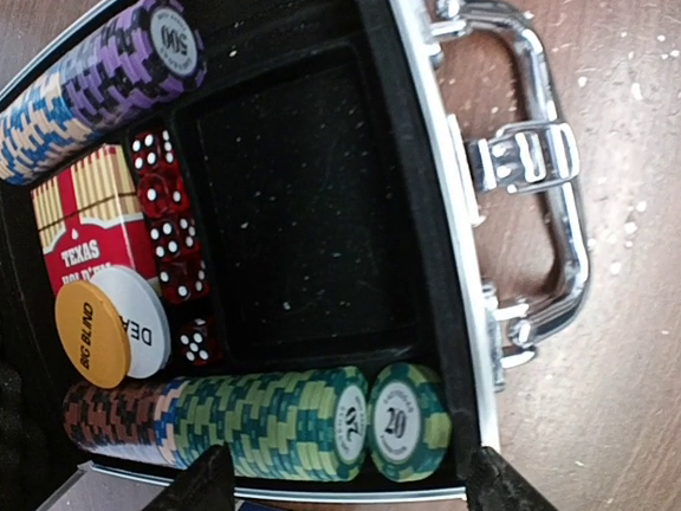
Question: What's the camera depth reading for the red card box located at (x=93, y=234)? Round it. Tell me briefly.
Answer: Depth: 0.14 metres.

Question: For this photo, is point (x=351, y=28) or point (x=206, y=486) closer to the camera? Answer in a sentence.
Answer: Point (x=206, y=486) is closest.

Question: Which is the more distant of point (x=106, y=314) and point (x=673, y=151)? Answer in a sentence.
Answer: It would be point (x=106, y=314).

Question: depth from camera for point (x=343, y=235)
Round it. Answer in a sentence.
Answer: The depth is 0.13 metres.

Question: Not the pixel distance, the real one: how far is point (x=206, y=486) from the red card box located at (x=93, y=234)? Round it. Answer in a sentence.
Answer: I'd say 0.11 metres.

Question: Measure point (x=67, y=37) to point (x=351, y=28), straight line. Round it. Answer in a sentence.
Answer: My estimate is 0.12 metres.

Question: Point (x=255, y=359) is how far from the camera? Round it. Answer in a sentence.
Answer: Its depth is about 0.14 metres.

